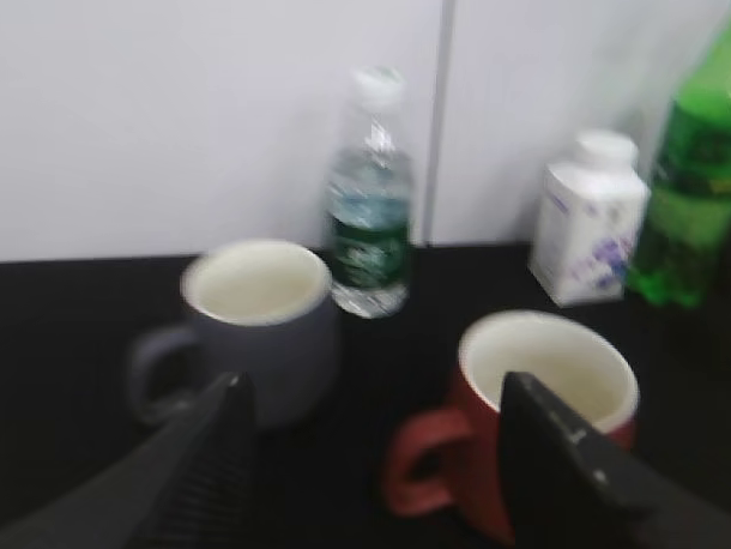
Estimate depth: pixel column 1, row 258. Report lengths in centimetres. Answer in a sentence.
The camera is separated from pixel column 1, row 258 by 49.6 centimetres.
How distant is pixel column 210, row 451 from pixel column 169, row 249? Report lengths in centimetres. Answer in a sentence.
The straight-line distance between pixel column 169, row 249 and pixel column 210, row 451 is 45.2 centimetres.
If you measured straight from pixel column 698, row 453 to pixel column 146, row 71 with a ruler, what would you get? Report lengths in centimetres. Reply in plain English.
Straight-line distance, pixel column 698, row 453 to pixel column 146, row 71: 43.5 centimetres.
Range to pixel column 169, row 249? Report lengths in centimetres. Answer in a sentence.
The scene depth at pixel column 169, row 249 is 51.0 centimetres.
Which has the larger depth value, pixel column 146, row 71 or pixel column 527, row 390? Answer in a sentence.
Of pixel column 146, row 71 and pixel column 527, row 390, the more distant from the viewpoint is pixel column 146, row 71.
